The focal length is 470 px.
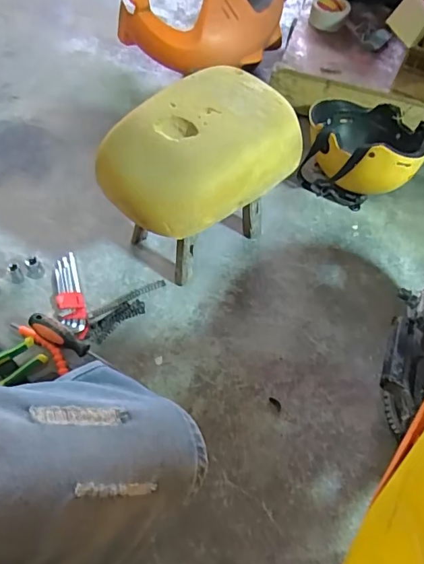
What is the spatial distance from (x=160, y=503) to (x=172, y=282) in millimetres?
506

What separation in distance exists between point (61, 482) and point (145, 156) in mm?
487

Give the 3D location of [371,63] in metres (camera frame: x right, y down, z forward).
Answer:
(0.390, -0.537, 1.151)

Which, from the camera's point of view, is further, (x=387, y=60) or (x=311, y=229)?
(x=387, y=60)

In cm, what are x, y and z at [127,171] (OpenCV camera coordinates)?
(-13.1, -17.2, 72.4)

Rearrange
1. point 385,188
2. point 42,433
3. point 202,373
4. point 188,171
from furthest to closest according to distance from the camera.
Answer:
point 385,188 → point 202,373 → point 188,171 → point 42,433

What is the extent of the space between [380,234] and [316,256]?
165 millimetres

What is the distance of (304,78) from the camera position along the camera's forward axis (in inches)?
43.93

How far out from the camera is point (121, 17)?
116.3cm

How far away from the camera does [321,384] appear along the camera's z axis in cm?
80.8

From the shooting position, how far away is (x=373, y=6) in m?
1.303

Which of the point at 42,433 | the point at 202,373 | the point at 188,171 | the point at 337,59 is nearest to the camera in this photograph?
the point at 42,433

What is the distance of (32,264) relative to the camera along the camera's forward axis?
0.849m

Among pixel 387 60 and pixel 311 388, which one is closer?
pixel 311 388

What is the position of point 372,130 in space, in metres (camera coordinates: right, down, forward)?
(0.371, -0.350, 1.087)

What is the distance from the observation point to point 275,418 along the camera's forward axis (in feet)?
2.514

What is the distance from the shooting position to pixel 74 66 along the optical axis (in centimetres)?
121.5

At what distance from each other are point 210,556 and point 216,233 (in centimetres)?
56.8

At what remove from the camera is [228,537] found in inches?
26.72

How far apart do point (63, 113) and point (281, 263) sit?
677mm

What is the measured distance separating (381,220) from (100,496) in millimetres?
847

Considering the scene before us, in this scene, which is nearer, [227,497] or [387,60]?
[227,497]

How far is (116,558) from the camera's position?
40.7 cm
